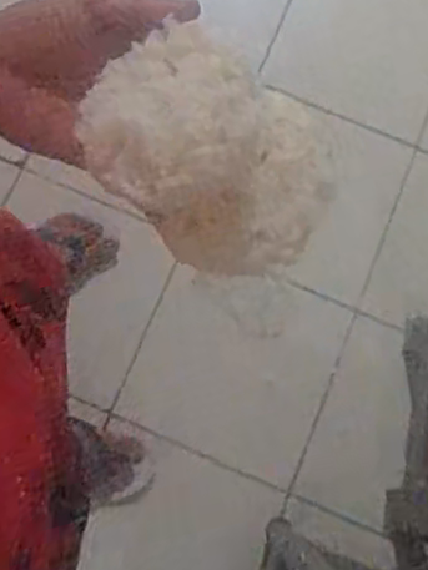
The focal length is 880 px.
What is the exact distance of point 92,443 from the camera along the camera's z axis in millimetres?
1444

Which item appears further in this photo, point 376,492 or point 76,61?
point 376,492

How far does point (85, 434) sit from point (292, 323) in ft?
1.24

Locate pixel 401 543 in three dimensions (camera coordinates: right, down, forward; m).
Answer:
(0.266, 0.361, 1.317)

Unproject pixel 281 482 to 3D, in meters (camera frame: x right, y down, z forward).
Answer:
(0.106, 0.306, 1.450)

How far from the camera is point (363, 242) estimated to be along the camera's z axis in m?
1.50

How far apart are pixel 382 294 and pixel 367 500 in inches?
12.72

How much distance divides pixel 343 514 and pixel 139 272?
0.49 m

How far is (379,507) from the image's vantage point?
1.39 metres

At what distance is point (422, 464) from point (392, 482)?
2.35 inches

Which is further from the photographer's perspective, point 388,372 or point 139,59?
point 388,372

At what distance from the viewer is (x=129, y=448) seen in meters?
1.44

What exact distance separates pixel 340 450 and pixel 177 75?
1101mm

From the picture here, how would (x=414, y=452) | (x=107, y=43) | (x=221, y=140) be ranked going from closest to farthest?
(x=221, y=140)
(x=107, y=43)
(x=414, y=452)

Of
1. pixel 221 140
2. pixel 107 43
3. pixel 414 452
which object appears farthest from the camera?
pixel 414 452

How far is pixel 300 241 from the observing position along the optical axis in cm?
47.3

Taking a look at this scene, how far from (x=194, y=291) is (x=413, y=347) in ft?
1.21

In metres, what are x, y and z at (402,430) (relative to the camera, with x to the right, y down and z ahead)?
(0.295, 0.224, 1.424)

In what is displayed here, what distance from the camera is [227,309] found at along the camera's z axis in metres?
1.50

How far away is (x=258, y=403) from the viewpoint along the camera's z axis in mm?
1482

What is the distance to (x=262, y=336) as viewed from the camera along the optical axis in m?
1.49

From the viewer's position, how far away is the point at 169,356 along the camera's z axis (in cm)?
149.1

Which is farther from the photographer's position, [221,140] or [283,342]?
[283,342]
